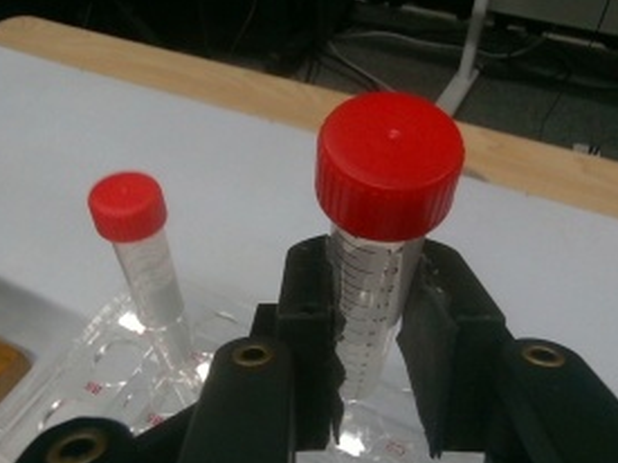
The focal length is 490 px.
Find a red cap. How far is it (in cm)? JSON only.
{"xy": [126, 205], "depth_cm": 13.7}
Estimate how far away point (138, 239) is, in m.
0.14
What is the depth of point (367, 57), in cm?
177.8
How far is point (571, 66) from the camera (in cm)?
173.0
